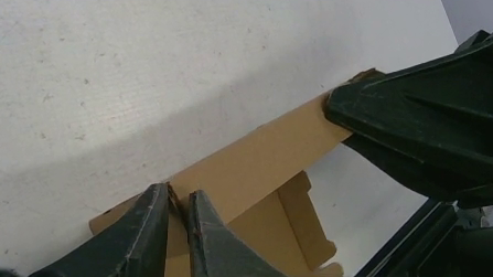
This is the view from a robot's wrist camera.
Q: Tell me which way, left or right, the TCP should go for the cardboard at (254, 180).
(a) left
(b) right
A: b
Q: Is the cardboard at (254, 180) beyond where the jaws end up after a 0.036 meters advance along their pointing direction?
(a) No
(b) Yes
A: a
